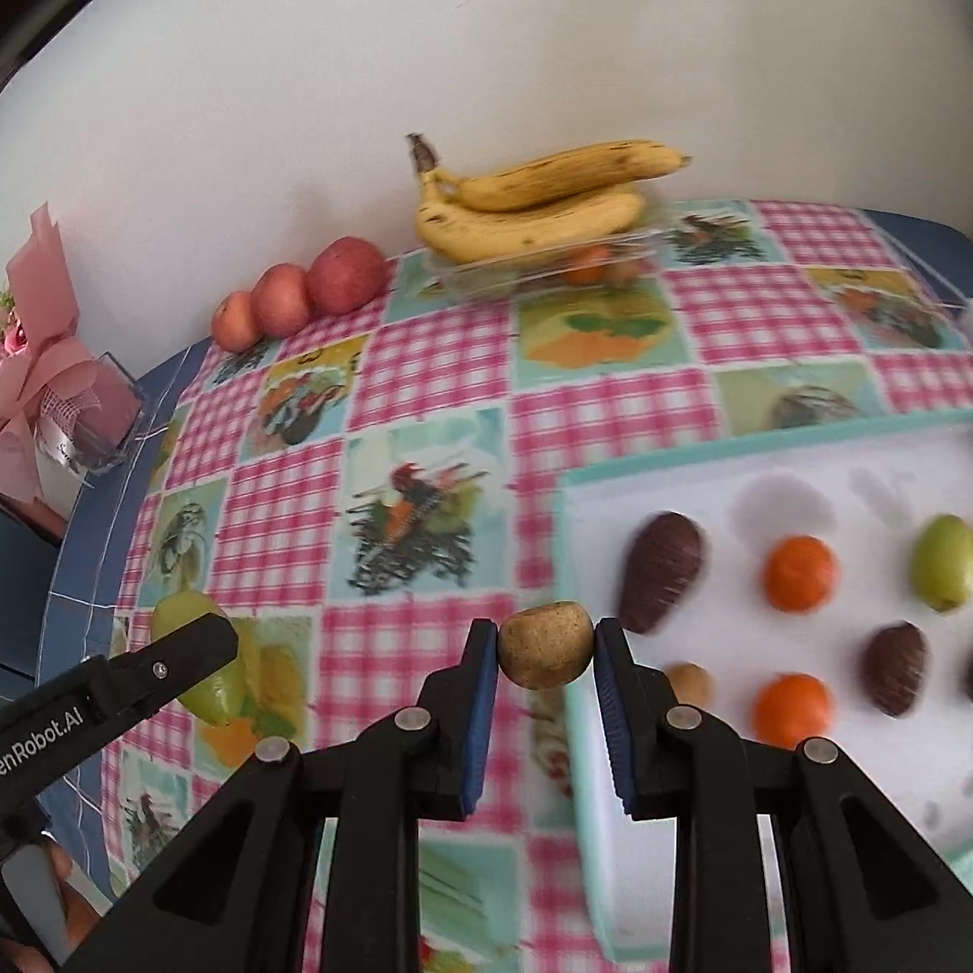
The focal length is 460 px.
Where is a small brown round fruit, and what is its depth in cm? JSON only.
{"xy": [545, 646], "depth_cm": 11.1}
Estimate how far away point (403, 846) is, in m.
0.05
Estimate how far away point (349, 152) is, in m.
0.32
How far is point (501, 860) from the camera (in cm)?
17.3
